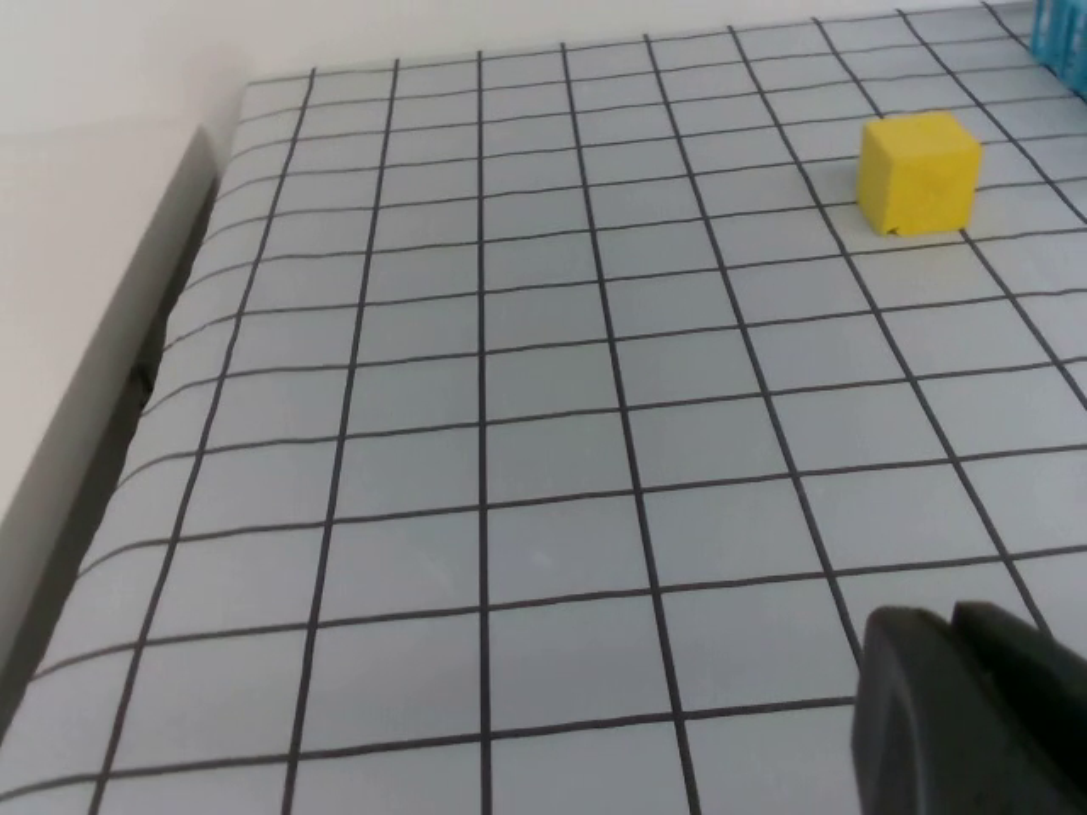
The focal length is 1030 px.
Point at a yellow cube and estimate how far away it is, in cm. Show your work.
Location: (916, 168)
Edge pixels: (918, 112), (918, 235)
Size in pixels = 235 − 112 = 123 px
Physical size ≈ 5.1 cm
Distance = focal length × physical size ÷ size in pixels = 1030 × 5.1 ÷ 123 = 42.7 cm
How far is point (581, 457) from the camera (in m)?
0.34
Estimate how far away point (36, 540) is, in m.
0.40
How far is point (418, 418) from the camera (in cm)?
36.0
